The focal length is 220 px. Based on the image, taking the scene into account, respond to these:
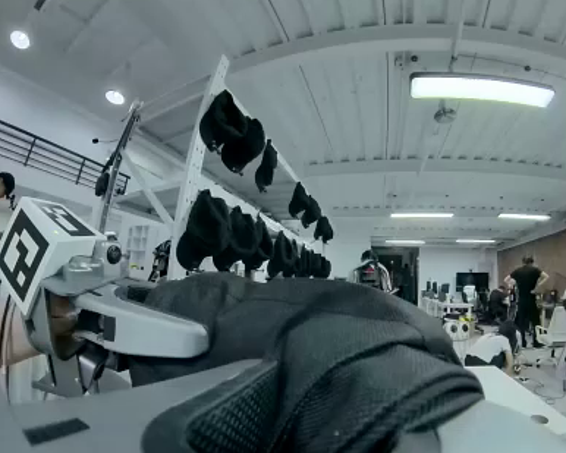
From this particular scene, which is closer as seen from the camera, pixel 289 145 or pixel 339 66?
pixel 339 66

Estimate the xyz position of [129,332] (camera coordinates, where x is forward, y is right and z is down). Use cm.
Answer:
(11.8, -10.0, 6.5)

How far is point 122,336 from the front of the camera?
11.7cm

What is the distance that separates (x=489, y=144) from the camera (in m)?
2.034

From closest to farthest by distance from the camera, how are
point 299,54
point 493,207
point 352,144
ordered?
point 299,54 < point 352,144 < point 493,207

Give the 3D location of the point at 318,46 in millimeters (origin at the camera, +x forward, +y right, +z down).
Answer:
(1334, 228, -1280)

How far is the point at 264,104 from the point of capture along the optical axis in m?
2.225

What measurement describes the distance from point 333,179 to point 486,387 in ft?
11.607

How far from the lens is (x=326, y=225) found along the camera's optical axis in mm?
2147

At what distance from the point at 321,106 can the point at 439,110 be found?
44.84 inches

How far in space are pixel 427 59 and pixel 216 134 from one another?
183.9cm

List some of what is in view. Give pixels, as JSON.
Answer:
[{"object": "black mesh strap", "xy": [348, 380]}]

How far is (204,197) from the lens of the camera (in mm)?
672

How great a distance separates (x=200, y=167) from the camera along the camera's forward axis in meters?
0.697

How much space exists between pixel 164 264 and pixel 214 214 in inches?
139.45

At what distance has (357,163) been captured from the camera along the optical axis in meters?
3.066

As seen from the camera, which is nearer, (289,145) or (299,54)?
(299,54)

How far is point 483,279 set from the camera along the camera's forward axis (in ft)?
13.878
